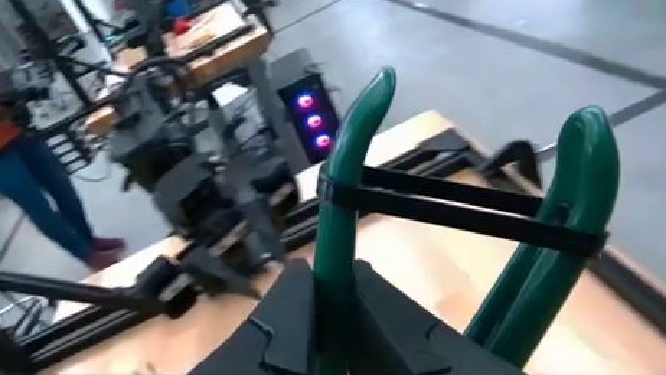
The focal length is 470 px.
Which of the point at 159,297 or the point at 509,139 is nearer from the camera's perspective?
the point at 159,297

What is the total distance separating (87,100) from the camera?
1882mm

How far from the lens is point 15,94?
69.30 inches

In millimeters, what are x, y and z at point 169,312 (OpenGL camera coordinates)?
(-160, -121, -438)

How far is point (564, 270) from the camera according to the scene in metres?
0.099

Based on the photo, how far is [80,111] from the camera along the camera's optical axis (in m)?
1.836

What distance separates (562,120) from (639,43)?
0.664m

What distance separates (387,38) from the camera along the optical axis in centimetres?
375.4

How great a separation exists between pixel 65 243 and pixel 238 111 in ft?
4.366

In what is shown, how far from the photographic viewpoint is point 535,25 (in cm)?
296.7

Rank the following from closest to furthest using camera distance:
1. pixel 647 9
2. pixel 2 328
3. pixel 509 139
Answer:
pixel 2 328
pixel 509 139
pixel 647 9

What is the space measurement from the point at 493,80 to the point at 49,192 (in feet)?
7.651

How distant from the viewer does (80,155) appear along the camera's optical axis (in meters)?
1.905

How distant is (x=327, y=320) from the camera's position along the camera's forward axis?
9.5 centimetres

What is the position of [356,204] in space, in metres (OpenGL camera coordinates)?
(0.005, -0.003, -0.098)

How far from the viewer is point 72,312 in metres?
0.717

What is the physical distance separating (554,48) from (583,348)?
2587 millimetres

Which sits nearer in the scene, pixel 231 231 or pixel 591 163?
pixel 591 163

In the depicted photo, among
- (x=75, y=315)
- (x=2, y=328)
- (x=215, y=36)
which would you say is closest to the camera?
(x=2, y=328)

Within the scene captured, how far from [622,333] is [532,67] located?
242.9 cm

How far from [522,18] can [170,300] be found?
10.628 ft

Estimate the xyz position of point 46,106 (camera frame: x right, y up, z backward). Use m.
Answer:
(-1.240, 0.354, -1.915)

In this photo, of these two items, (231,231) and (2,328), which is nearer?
(231,231)
